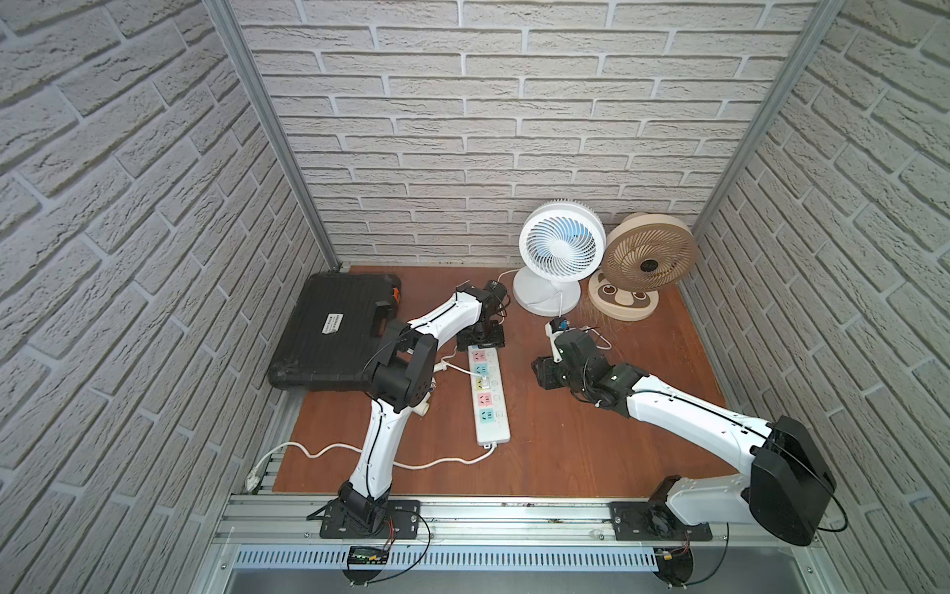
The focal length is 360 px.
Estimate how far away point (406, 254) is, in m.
1.213
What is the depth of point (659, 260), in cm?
92.5
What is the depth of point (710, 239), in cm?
110.0
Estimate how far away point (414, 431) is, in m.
0.879
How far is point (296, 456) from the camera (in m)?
0.842
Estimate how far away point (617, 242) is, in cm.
91.9
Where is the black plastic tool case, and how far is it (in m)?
(337, 324), 0.982 m
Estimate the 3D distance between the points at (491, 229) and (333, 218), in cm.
49.8
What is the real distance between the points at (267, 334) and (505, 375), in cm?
62.1
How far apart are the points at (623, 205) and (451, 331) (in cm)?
72.5
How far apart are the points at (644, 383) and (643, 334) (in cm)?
52.5
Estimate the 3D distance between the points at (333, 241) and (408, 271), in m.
0.263
